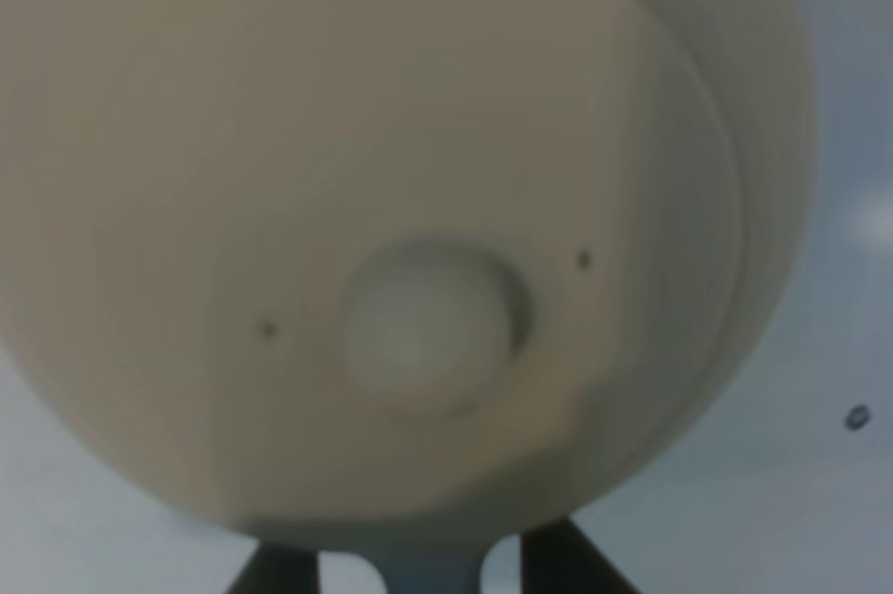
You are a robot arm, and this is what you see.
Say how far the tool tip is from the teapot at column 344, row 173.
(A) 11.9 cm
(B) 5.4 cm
B
